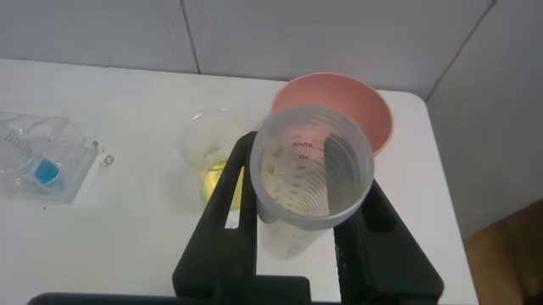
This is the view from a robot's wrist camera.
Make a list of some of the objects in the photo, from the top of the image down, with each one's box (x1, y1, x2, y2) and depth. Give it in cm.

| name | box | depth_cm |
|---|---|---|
| pink bowl | [272, 73, 393, 155] | 38.0 |
| clear plastic cup | [180, 108, 248, 209] | 40.2 |
| clear plastic package | [0, 112, 98, 202] | 33.0 |
| yellow object | [202, 162, 244, 210] | 36.5 |

